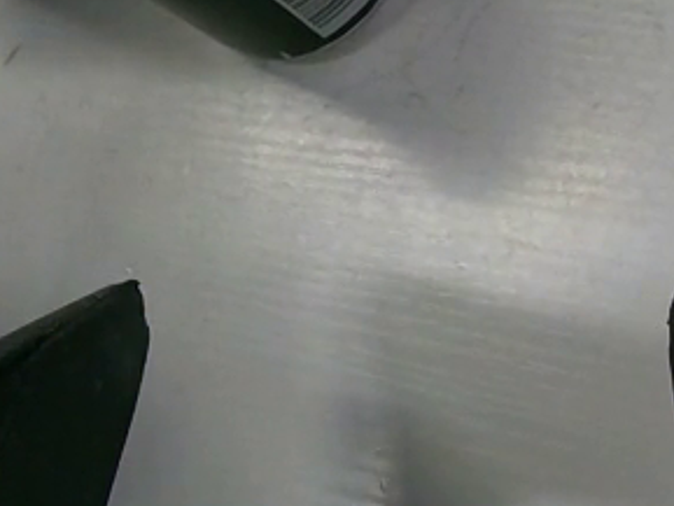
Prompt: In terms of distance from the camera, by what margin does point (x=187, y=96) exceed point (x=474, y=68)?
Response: 33 mm

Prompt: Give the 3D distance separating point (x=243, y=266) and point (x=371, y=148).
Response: 39 mm

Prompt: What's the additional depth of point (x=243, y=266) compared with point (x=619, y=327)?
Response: 40 mm

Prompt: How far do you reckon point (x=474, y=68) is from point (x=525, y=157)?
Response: 23 mm

